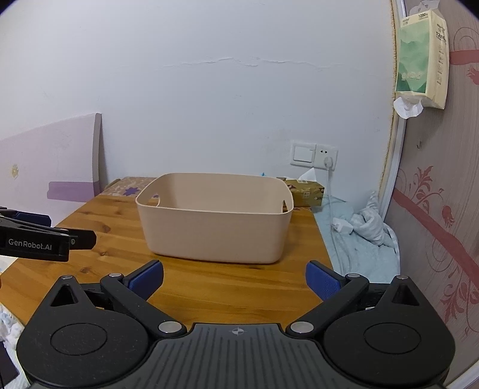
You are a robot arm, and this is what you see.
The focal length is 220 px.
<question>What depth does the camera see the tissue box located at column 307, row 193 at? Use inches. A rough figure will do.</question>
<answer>approx. 26 in</answer>
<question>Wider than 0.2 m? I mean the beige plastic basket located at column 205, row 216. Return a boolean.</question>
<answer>true</answer>
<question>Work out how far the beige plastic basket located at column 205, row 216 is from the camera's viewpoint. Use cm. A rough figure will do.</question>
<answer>approx. 36 cm</answer>
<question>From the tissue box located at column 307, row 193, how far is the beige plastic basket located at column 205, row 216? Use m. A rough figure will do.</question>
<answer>approx. 0.39 m</answer>
